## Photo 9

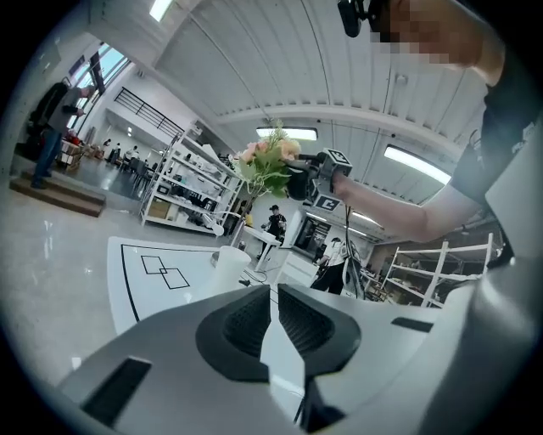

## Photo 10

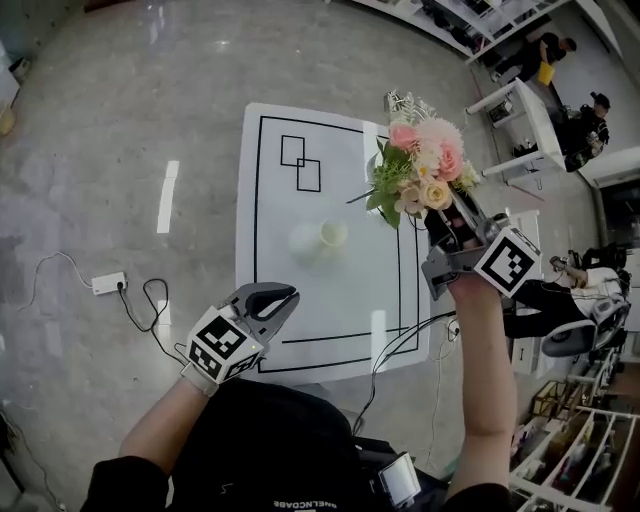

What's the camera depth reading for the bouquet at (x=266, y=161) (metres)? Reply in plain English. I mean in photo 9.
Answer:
Measured from the camera, the bouquet at (x=266, y=161) is 0.25 m away.
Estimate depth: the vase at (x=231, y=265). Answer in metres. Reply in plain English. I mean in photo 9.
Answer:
The vase at (x=231, y=265) is at a depth of 0.21 m.
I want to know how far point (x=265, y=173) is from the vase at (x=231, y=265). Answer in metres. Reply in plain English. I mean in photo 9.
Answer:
The actual distance between point (x=265, y=173) and the vase at (x=231, y=265) is close to 0.19 m.
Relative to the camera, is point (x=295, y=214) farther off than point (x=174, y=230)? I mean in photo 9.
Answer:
yes
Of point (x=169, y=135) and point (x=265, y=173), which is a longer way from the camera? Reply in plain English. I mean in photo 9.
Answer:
Depth comparison of point (x=169, y=135) and point (x=265, y=173): the farther is point (x=169, y=135).
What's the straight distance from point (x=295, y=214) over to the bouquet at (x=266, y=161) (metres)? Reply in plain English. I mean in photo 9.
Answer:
Going straight from point (x=295, y=214) to the bouquet at (x=266, y=161) covers 4.75 m.
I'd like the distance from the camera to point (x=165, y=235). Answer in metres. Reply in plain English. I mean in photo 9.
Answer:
Measured from the camera, point (x=165, y=235) is 1.96 m away.
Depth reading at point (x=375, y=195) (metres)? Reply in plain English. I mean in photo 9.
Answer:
The depth of point (x=375, y=195) is 0.25 m.
